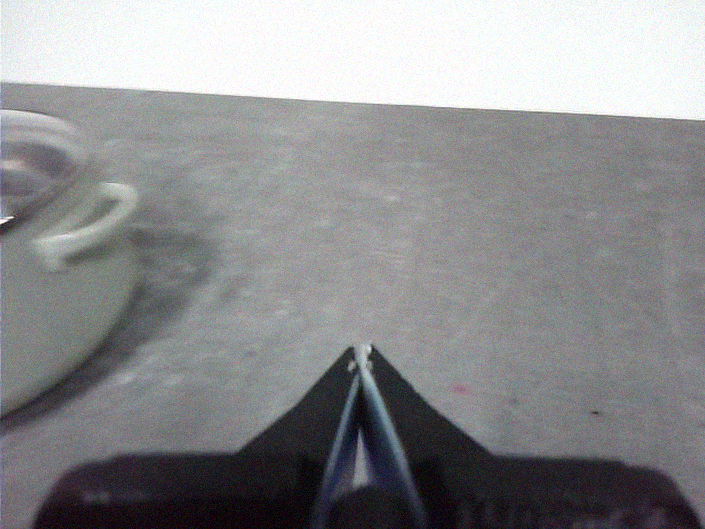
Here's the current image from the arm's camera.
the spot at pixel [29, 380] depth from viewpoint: 0.316 m.
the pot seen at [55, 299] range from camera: 0.313 m.
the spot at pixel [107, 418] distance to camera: 0.336 m.
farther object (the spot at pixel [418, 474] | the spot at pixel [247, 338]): The spot at pixel [247, 338].
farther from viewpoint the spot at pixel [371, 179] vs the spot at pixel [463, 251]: The spot at pixel [371, 179].
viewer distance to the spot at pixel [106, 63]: 0.842 m.
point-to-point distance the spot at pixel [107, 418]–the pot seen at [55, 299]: 0.087 m.
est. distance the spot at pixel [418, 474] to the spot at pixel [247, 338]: 0.336 m.
